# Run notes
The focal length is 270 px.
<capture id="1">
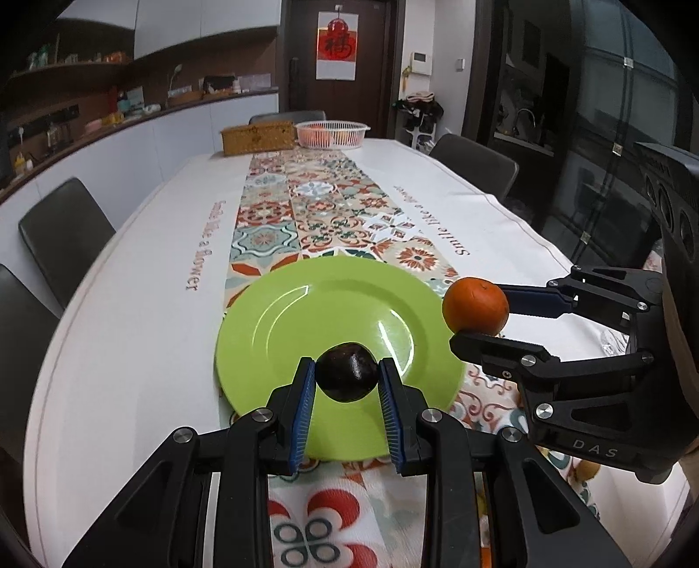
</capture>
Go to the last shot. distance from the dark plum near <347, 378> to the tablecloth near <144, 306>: 11.6 inches.
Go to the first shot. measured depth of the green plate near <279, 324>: 9.8 inches.
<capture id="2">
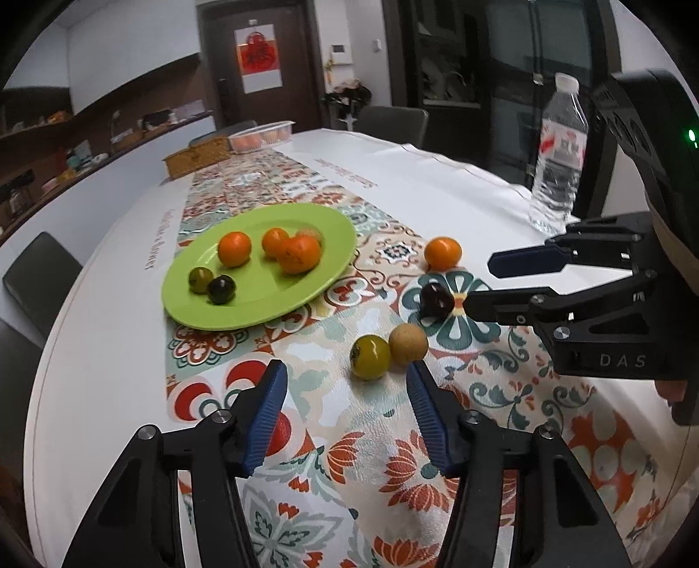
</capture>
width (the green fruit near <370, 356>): 1.0 inches.
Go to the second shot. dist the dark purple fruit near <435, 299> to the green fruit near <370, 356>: 2.8 inches.
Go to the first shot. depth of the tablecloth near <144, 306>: 10.4 inches.
